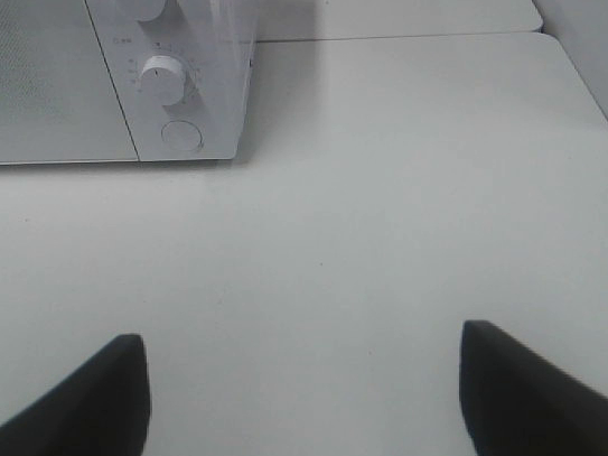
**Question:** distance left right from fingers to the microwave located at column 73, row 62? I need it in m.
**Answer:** Roughly 0.168 m left.

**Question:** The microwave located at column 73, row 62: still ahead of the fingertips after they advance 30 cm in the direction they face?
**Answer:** Yes

